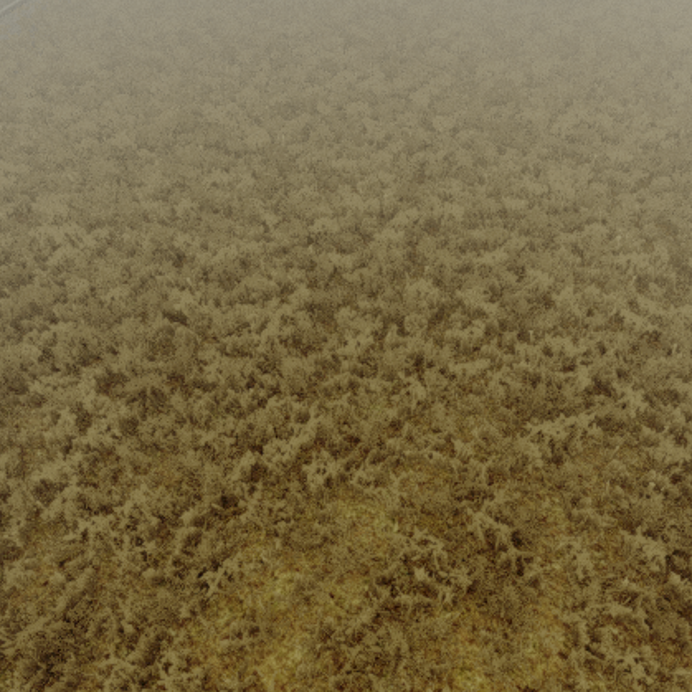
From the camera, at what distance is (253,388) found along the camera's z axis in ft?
26.8

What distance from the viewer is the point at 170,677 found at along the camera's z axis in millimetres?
5446

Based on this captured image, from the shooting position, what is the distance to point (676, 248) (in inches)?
368

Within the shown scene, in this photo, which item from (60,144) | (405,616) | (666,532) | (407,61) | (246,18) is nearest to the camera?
(405,616)

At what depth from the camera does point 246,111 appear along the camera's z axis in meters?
15.8

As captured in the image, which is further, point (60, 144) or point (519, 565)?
point (60, 144)

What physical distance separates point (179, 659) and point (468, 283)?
23.1 ft

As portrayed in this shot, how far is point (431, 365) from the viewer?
8.66m

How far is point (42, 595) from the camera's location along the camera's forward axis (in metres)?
6.66

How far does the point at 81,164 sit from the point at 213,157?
11.4 ft

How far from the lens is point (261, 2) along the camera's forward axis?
23.6m

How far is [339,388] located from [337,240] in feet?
11.9

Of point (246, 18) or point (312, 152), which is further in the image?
point (246, 18)

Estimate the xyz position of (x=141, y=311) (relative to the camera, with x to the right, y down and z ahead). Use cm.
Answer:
(-359, -60, 982)

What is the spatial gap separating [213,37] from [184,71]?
3.11 metres

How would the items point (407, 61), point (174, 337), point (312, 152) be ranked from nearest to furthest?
point (174, 337) < point (312, 152) < point (407, 61)

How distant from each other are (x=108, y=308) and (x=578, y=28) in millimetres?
19315

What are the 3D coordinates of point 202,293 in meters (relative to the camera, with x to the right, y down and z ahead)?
(-2.54, -0.94, 9.84)

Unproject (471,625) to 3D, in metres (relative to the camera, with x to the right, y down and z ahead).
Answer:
(1.45, 3.19, 5.87)

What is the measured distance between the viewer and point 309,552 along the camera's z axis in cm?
667

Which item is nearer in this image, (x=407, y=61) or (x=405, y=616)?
(x=405, y=616)

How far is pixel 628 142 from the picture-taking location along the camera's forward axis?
12772mm

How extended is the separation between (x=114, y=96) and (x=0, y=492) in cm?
1341
